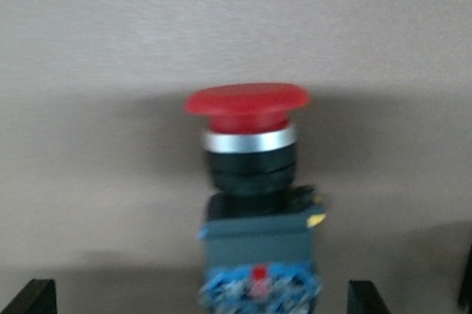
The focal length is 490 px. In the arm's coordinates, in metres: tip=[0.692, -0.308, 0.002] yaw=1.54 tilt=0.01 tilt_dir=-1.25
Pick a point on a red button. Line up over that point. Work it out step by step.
Red button: pixel (248, 177)
Where the gripper would land: (203, 290)
Gap right in the picture ≈ 0.015 m
Gap up in the picture ≈ 0.041 m
Picture right, in the arm's axes = (cos(yaw), sin(yaw)) = (cos(1.54), sin(1.54)) = (0.031, 1.000)
Picture up, in the arm's axes = (-sin(yaw), cos(yaw)) = (-1.000, 0.031)
Move = gap right · picture right + gap up · picture up = 0.015 · (0.031, 1.000) + 0.041 · (-1.000, 0.031) = (-0.041, 0.016) m
Goal = tip + move = (0.692, -0.308) + (-0.041, 0.016) = (0.651, -0.292) m
Distance to move = √((-0.041)² + 0.016²) = 0.044 m
Lined up before moving (within 0.02 m)? 0.044 ≥ 0.02, so no
